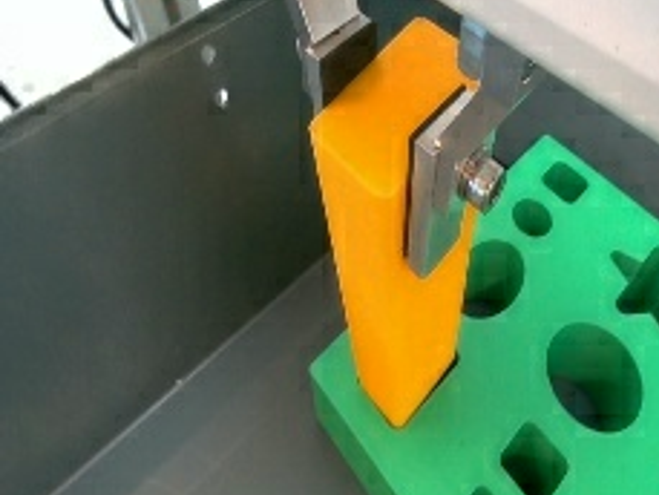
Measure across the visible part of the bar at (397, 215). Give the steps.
True size ≈ 14.3 cm
Endpoints: (380, 54), (419, 406)
Apparent size = √((419 - 380)² + (406 - 54)²) = 354 px
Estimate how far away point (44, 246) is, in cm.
22.6
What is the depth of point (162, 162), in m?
0.25
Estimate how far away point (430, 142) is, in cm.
11.1
